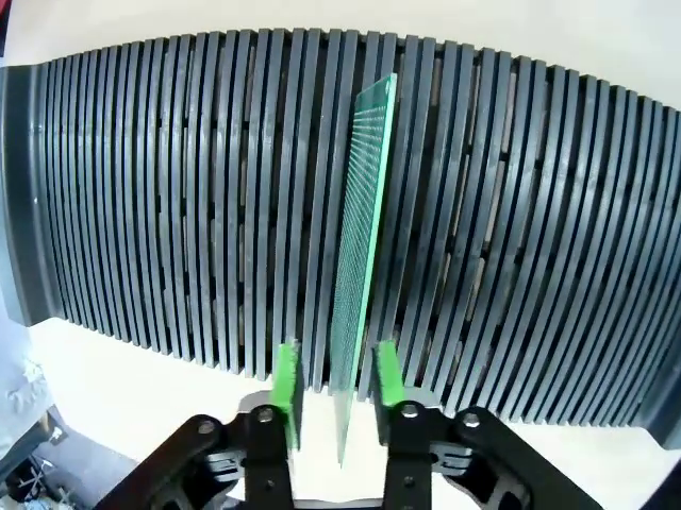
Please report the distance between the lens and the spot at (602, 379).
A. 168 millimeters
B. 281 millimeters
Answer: A. 168 millimeters
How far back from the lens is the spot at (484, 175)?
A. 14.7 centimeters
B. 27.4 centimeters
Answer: A. 14.7 centimeters
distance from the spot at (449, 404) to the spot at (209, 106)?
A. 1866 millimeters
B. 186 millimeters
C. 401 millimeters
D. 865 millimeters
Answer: B. 186 millimeters
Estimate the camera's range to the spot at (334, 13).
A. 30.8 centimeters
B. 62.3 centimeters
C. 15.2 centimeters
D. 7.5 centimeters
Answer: C. 15.2 centimeters
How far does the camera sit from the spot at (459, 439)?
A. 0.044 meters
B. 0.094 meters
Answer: B. 0.094 meters
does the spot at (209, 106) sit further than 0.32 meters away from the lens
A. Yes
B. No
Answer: B. No
